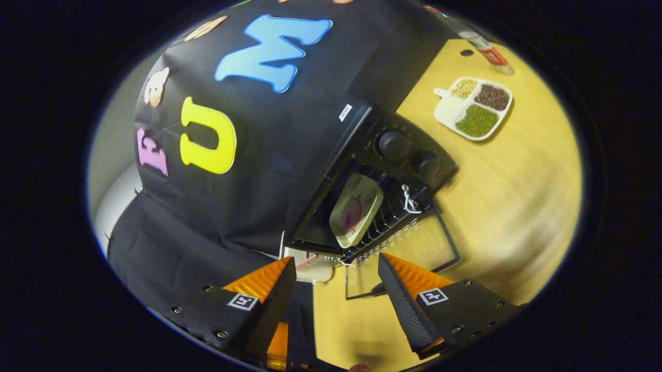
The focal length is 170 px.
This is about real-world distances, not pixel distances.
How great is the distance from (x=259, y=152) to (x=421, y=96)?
54.5 centimetres

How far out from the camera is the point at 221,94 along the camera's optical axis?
1.159ft

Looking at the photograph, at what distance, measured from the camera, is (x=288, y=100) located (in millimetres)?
396

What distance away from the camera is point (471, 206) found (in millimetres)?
178

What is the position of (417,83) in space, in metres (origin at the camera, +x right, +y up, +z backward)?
(0.262, 0.372, -0.358)

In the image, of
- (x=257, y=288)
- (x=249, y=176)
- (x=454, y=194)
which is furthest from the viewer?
(x=249, y=176)

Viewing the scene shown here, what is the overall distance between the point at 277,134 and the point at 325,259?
45.1 cm

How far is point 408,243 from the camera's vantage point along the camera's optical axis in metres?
0.249

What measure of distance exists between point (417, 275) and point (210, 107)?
0.678 meters

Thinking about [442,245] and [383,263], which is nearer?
[383,263]

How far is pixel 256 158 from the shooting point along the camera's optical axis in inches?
21.11

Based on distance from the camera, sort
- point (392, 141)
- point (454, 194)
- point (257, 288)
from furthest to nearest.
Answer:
point (454, 194)
point (392, 141)
point (257, 288)

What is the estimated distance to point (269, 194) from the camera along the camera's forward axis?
2.148 ft

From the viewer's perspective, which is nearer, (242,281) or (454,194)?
(242,281)

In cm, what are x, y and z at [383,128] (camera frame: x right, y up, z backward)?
(5.8, 8.0, -17.2)

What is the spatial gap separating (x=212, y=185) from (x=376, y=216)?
2.311ft

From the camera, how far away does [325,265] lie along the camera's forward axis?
442 millimetres

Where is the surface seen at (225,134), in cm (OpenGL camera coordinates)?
(-37.0, 22.0, -45.4)

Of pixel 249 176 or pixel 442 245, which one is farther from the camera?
pixel 249 176

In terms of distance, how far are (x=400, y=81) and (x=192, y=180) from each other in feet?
3.101

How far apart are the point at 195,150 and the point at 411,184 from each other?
746 millimetres

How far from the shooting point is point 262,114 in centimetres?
42.1

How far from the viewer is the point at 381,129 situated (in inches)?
6.81
